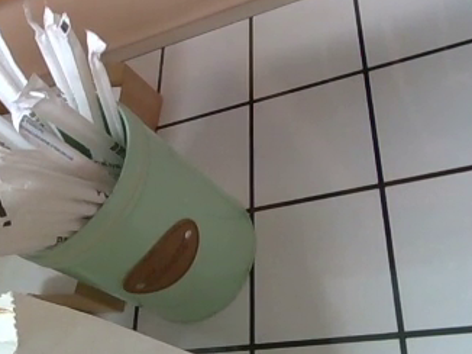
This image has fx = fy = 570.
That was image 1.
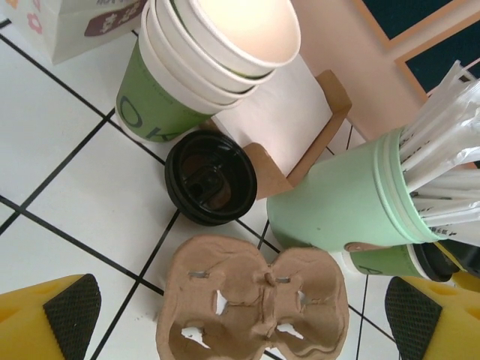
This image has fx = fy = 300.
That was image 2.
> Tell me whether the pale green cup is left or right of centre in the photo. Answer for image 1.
Left
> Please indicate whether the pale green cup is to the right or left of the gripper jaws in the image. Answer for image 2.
Right
